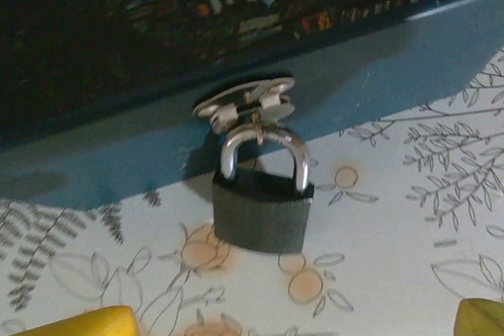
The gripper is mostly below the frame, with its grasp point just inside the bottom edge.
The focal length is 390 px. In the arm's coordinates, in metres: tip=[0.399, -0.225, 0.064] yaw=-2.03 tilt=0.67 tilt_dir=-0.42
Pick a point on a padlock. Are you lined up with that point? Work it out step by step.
Padlock: pixel (261, 208)
Spot straight below the gripper: (298, 303)
Error right in the image ≈ -0.010 m
Error up in the image ≈ 0.031 m
Image right, in the arm's axes = (cos(yaw), sin(yaw)) = (cos(-2.03), sin(-2.03)) = (-0.443, -0.896)
Image up, in the arm's axes = (-sin(yaw), cos(yaw)) = (0.896, -0.443)
Move = error right * image right + error up * image up = -0.010 * (-0.443, -0.896) + 0.031 * (0.896, -0.443) = (0.032, -0.005) m
Goal = tip + move = (0.399, -0.225) + (0.032, -0.005) = (0.431, -0.230) m
Length of the move = sqrt(0.032^2 + (-0.005)^2) = 0.032 m
Lined up (within 0.02 m)? 0.032 >= 0.02, so no
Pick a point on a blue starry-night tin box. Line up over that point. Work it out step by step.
Blue starry-night tin box: pixel (101, 42)
Spot straight below the gripper: (298, 303)
Error right in the image ≈ -0.037 m
Error up in the image ≈ 0.059 m
Image right, in the arm's axes = (cos(yaw), sin(yaw)) = (cos(-2.03), sin(-2.03)) = (-0.443, -0.896)
Image up, in the arm's axes = (-sin(yaw), cos(yaw)) = (0.896, -0.443)
Move = error right * image right + error up * image up = -0.037 * (-0.443, -0.896) + 0.059 * (0.896, -0.443) = (0.069, 0.007) m
Goal = tip + move = (0.399, -0.225) + (0.069, 0.007) = (0.468, -0.218) m
Length of the move = sqrt(0.069^2 + 0.007^2) = 0.069 m
Lined up to begin with (within 0.02 m)? 0.069 >= 0.02, so no
